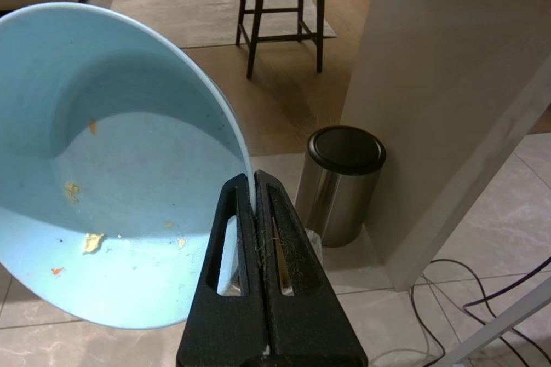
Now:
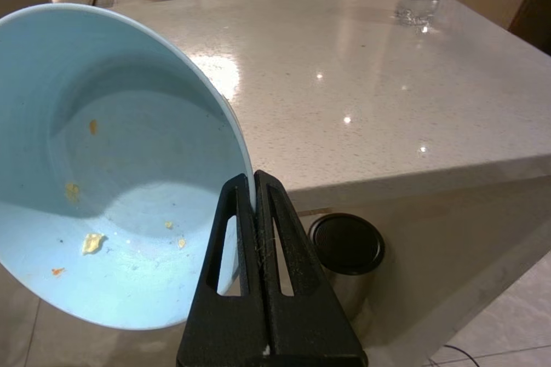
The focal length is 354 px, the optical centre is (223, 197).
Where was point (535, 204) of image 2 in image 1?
[544, 33]
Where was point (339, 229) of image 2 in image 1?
[340, 138]
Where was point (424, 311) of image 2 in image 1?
[423, 209]
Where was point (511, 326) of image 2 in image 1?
[510, 253]
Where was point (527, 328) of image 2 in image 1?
[526, 256]
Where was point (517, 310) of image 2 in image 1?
[516, 240]
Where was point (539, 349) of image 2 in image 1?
[536, 273]
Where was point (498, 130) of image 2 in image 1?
out of view
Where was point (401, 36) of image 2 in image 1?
out of view
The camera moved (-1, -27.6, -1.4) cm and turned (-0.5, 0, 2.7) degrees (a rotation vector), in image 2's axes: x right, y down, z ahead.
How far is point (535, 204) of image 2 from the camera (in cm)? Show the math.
Same point in image 1: (544, 33)
Lens distortion: small
Corrected for the turn = (544, 33) rotated by (0.5, 0, -2.7) degrees = (537, 14)
Shift in y = 14 - 204 = -190 px
Pixels from centre = 14 - 197 = -183 px
Depth = (focal length * move down - pixels from centre * move ahead) / shift = (354 * (-27.6) - (-183) * (-1.4)) / (-190) = (-9770.4 - 256.2) / (-190) = -10026.6 / (-190) = 52.8 cm
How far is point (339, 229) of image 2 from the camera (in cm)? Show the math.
Same point in image 1: (340, 138)
Lens distortion: small
Corrected for the turn = (340, 138) rotated by (0.5, 0, -2.7) degrees = (337, 129)
Shift in y = 129 - 229 = -100 px
Pixels from centre = 129 - 197 = -68 px
Depth = (focal length * move down - pixels from centre * move ahead) / shift = (354 * (-27.6) - (-68) * (-1.4)) / (-100) = (-9770.4 - 95.2) / (-100) = -9865.6 / (-100) = 98.7 cm
